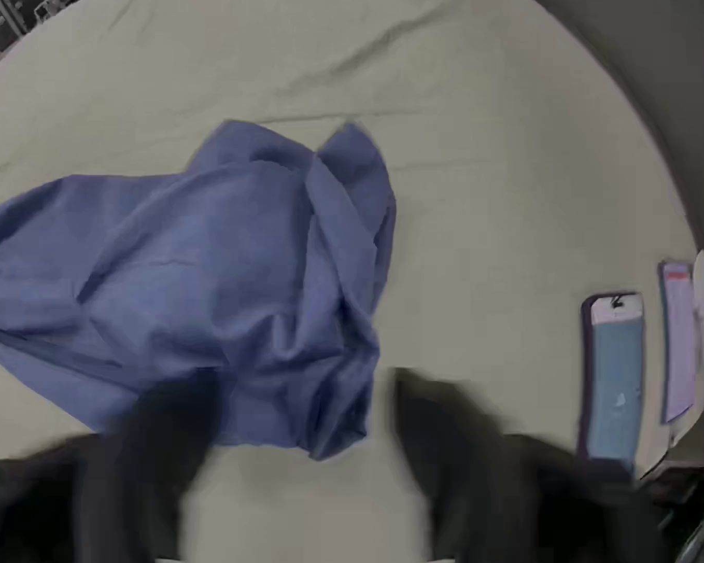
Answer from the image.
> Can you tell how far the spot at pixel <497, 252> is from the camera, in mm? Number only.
200
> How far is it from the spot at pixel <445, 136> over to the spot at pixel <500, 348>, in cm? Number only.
17.1
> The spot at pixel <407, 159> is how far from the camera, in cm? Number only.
21.4
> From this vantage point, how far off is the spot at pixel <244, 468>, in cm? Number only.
15.2
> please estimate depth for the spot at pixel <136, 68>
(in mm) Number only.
240
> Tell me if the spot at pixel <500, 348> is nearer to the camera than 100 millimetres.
no
